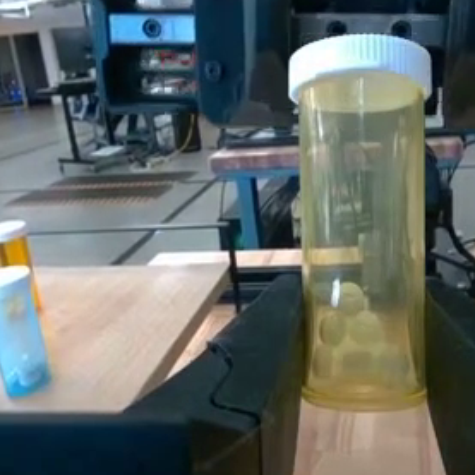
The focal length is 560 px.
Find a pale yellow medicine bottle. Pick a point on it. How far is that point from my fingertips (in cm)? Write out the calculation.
Where the fingertips would meet: pixel (370, 305), depth ≈ 11.0 cm
Pale yellow medicine bottle: pixel (362, 264), depth ≈ 10.4 cm
Forward = object depth − fingertip depth = 10.4 − 11.0 = -0.6 cm
Right of the fingertips ≈ -0.2 cm
Down from the fingertips ≈ -0.9 cm
Distance = √(forward² + right² + down²) = √((-0.6)² + (-0.2)² + (-0.9)²) = 1.1 cm
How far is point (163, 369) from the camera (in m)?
0.304
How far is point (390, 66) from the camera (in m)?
0.114
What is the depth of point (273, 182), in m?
2.002
